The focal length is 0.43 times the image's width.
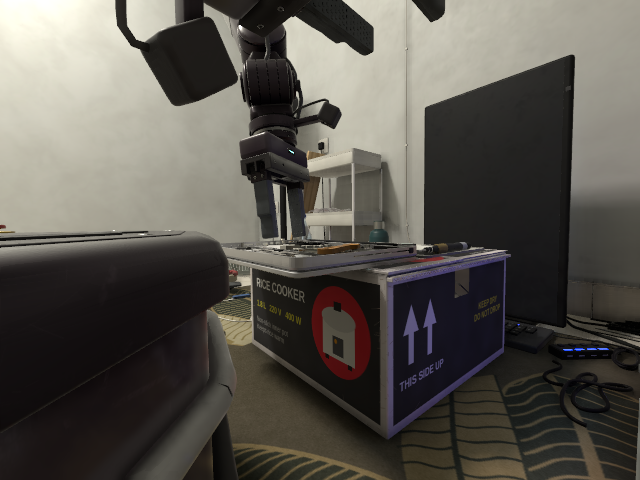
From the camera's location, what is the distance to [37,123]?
1.52m

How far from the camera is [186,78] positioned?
0.346ft

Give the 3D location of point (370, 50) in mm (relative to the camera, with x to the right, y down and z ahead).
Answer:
(41, -153, 231)

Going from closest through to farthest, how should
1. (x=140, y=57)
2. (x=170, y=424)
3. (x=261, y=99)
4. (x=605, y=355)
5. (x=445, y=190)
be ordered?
(x=170, y=424), (x=261, y=99), (x=605, y=355), (x=445, y=190), (x=140, y=57)

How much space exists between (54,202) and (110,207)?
0.25 m

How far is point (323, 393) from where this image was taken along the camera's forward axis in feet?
1.46

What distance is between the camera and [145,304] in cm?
9.6

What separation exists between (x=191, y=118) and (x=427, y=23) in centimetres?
157.5

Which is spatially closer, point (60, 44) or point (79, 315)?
point (79, 315)

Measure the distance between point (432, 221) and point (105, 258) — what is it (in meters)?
0.91

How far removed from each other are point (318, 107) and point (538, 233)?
136.6cm

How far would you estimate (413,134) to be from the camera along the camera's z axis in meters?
1.21

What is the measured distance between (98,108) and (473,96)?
196.9 centimetres

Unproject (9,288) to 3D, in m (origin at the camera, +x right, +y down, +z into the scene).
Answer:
(-0.066, 0.010, 0.061)

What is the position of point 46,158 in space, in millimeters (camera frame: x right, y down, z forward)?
(-1475, -440, 1544)

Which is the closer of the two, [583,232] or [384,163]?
[583,232]

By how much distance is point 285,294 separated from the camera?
0.52 metres

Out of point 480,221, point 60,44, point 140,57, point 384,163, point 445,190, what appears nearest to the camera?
point 480,221

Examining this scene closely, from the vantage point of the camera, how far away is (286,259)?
30.8 centimetres

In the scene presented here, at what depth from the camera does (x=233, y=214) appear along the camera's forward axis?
220.3 cm

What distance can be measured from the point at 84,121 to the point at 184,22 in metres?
2.10

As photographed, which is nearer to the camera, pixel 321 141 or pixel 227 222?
pixel 321 141

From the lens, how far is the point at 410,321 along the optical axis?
0.37 m
